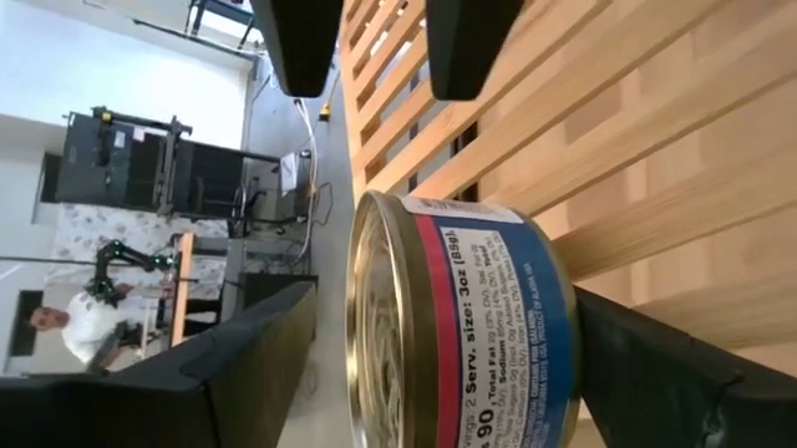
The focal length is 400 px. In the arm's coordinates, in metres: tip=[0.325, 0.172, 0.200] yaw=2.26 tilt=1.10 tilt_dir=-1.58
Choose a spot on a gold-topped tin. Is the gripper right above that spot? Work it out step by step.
Gold-topped tin: at (455, 326)
Going straight down, the gripper lands at: (532, 303)
Offset right in the image ≈ 0.021 m, after correcting for the viewing angle (in raw pixels, the point is left of the landing spot)
Offset up in the image ≈ -0.007 m
Image right, in the arm's axes = (cos(yaw), sin(yaw)) = (cos(2.26), sin(2.26)) = (-0.636, 0.772)
Image up, in the arm's axes = (-sin(yaw), cos(yaw)) = (-0.772, -0.636)
Move = offset right × image right + offset up × image up = 0.021 × (-0.636, 0.772) + (-0.007) × (-0.772, -0.636) = (-0.008, 0.021) m
Goal = tip + move = (0.325, 0.172) + (-0.008, 0.021) = (0.317, 0.193) m
Distance to move = √((-0.008)² + 0.021²) = 0.022 m
Lined up (within 0.02 m)? 0.022 ≥ 0.02, so no
